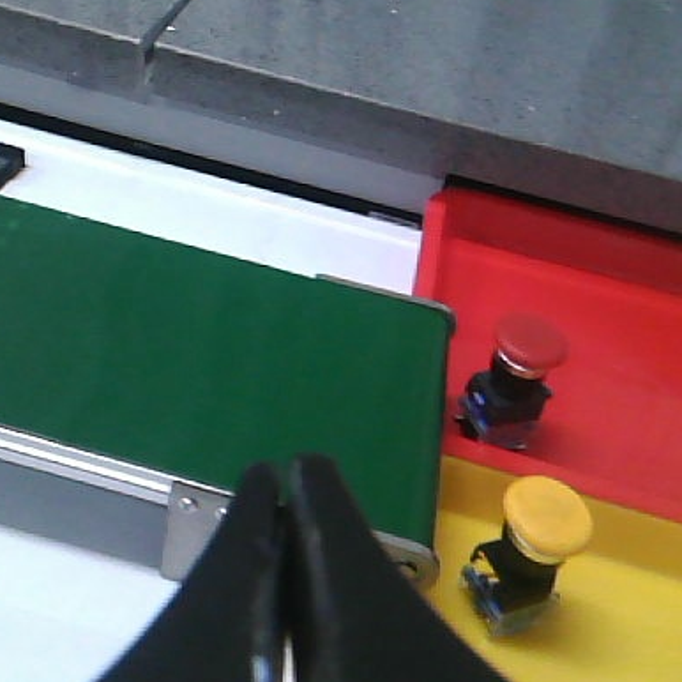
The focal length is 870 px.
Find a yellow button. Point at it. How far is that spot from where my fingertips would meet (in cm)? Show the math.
Where the fingertips would meet: at (305, 529), depth ≈ 11.7 cm
Yellow button: at (545, 513), depth ≈ 36.8 cm
Ahead = object depth − fingertip depth = 36.8 − 11.7 = 25.1 cm
Right of the fingertips ≈ 10.7 cm
Down from the fingertips ≈ 6.2 cm
Total distance = √(ahead² + right² + down²) = √(25.1² + 10.7² + 6.2²) = 28.0 cm
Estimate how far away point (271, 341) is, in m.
0.429
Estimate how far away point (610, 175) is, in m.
0.573
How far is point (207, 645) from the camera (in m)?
0.072
